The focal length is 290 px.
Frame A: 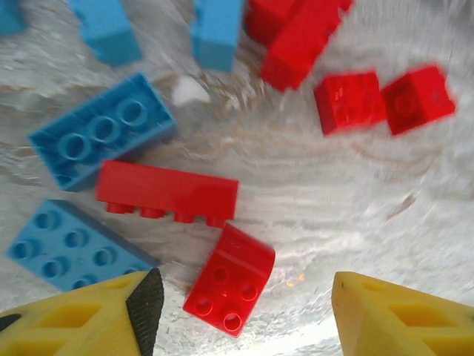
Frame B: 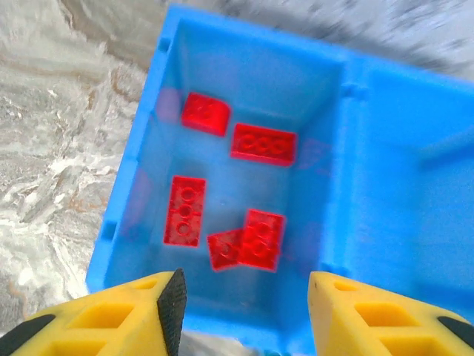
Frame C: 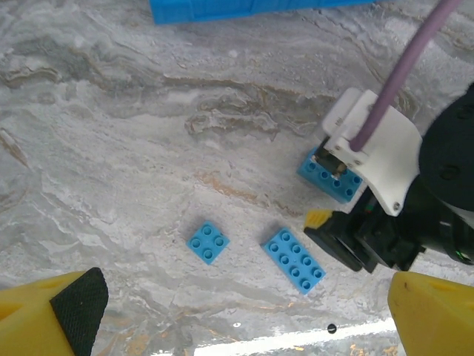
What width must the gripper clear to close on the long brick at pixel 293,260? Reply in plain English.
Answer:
The real width of the long brick at pixel 293,260 is roughly 3.2 cm.
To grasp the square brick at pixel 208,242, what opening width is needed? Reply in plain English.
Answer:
Measured across, the square brick at pixel 208,242 comes to 3.2 cm.
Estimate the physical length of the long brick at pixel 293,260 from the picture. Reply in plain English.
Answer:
A ruler laid along the long brick at pixel 293,260 would read about 6.5 cm.
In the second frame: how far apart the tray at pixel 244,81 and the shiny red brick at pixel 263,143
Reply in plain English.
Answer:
The vector from the tray at pixel 244,81 to the shiny red brick at pixel 263,143 has a length of 6.3 cm.
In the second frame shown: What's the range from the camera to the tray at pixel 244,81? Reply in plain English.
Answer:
The tray at pixel 244,81 sits 27.6 cm from the camera.
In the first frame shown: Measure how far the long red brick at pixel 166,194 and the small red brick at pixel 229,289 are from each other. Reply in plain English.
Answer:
A straight line from the long red brick at pixel 166,194 to the small red brick at pixel 229,289 would be 5.6 cm long.
